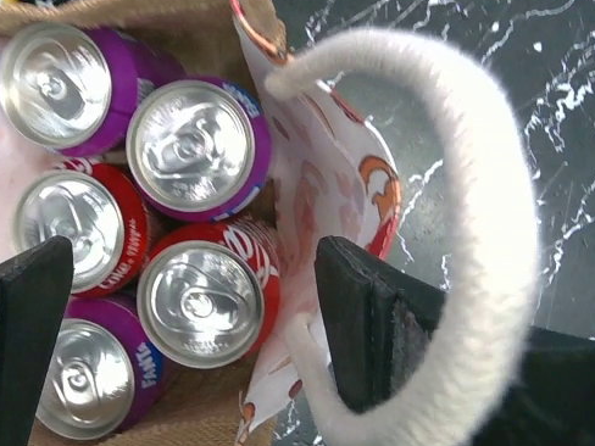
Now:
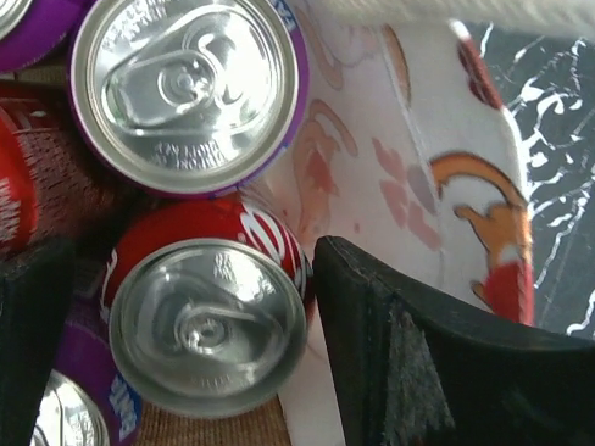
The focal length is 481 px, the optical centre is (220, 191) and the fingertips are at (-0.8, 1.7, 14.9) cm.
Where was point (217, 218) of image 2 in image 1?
[210, 231]
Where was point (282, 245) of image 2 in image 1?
[251, 251]
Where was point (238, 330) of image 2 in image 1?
[220, 304]
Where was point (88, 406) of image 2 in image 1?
[123, 359]
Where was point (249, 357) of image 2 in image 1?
[228, 323]
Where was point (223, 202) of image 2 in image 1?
[218, 224]
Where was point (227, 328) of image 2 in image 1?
[212, 303]
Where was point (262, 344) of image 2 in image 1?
[236, 314]
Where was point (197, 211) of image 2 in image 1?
[198, 227]
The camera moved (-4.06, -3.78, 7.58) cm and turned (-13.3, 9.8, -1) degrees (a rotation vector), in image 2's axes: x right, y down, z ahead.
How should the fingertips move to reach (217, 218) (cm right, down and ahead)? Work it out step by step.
In image 1: (210, 231)
Lens distortion: small
Without the rotation = (210, 231) rotated by (13.3, -9.8, 1) degrees = (126, 117)
Shift in y = 117 - 218 = -101 px
Pixels from centre = 117 - 191 = -74 px
Depth = (focal length * move down - pixels from centre * move ahead) / shift = (481 * (-3.78) - (-74) * 7.58) / (-101) = (-1818.18 - (-560.92)) / (-101) = -1257.26 / (-101) = 12.4 cm
Right of the camera = (x - centre x) * depth / focal length = (217 - 220) * 12.4 / 481 = -0.1 cm
Down from the camera = (y - centre y) * depth / focal length = (218 - 191) * 12.4 / 481 = 0.7 cm
From the fingertips = (right, down, depth) - fingertips = (-0.1, 0.7, 12.4) - (-0.8, 1.7, 14.9) = (0.7, -1.0, -2.5) cm
Between the fingers? no
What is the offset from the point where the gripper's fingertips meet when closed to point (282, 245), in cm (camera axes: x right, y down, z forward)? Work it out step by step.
In image 1: (251, 251)
Lens distortion: small
Without the rotation = (251, 251) rotated by (13.3, -9.8, 1) degrees = (168, 138)
Shift in x = 168 - 282 = -114 px
Pixels from centre = 168 - 220 = -52 px
Depth = (focal length * move right - pixels from centre * move ahead) / shift = (481 * (-4.06) - (-52) * 7.58) / (-114) = (-1952.86 - (-394.16)) / (-114) = -1558.7 / (-114) = 13.7 cm
Right of the camera = (x - centre x) * depth / focal length = (282 - 220) * 13.7 / 481 = 1.8 cm
Down from the camera = (y - centre y) * depth / focal length = (245 - 191) * 13.7 / 481 = 1.5 cm
From the fingertips = (right, down, depth) - fingertips = (1.8, 1.5, 13.7) - (-0.8, 1.7, 14.9) = (2.6, -0.2, -1.2) cm
Between the fingers? maybe
